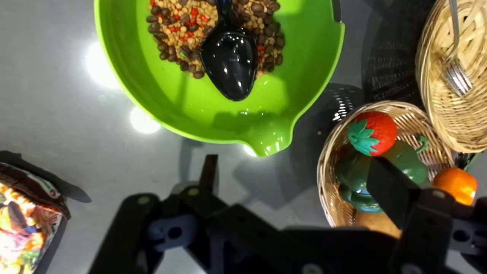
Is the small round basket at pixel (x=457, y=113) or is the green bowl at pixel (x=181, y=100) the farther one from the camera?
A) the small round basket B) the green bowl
A)
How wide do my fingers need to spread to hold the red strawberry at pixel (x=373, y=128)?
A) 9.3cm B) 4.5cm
B)
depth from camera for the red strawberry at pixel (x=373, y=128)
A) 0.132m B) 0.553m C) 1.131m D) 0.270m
D)
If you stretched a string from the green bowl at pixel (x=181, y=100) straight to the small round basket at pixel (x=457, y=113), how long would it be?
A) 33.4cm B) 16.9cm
A)
